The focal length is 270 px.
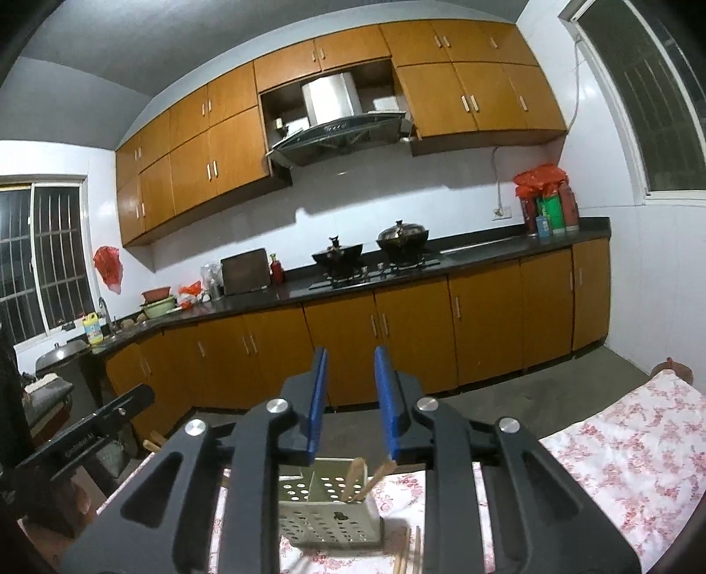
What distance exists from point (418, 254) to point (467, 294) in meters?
0.390

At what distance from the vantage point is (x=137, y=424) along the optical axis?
1113 mm

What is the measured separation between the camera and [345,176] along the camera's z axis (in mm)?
1775

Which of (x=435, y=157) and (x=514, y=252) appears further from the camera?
(x=435, y=157)

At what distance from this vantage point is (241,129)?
1427mm

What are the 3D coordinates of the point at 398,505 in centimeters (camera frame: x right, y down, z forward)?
(6.7, 30.7, 28.7)

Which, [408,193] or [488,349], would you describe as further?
[408,193]

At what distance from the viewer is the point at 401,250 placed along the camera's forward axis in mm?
1481

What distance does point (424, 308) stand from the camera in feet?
4.298

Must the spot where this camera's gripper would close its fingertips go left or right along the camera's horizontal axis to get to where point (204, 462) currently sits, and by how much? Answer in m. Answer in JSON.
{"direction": "left", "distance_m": 0.041}

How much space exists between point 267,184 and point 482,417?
1.879 meters

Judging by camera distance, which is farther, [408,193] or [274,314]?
[408,193]

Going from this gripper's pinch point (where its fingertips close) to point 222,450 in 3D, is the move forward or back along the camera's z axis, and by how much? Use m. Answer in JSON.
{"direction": "back", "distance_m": 0.067}

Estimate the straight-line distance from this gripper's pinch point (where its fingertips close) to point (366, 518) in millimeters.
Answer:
209

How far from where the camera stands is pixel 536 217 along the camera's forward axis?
4.711 ft

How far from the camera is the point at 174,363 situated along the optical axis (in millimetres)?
1612

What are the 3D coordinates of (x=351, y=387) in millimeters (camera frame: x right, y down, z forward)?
(1, 560, 1454)

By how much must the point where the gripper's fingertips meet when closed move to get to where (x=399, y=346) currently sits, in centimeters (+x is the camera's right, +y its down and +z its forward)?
(24.8, 26.5, 123.7)

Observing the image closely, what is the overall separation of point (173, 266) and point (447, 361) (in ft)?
7.714

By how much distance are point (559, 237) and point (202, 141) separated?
2394mm

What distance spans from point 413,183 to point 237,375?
1712 mm

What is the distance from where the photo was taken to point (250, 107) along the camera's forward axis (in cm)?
138.9

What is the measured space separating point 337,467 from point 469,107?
1.764 metres

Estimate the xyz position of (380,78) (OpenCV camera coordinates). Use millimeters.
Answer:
(202, -1462, 1476)

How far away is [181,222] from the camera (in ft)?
5.993
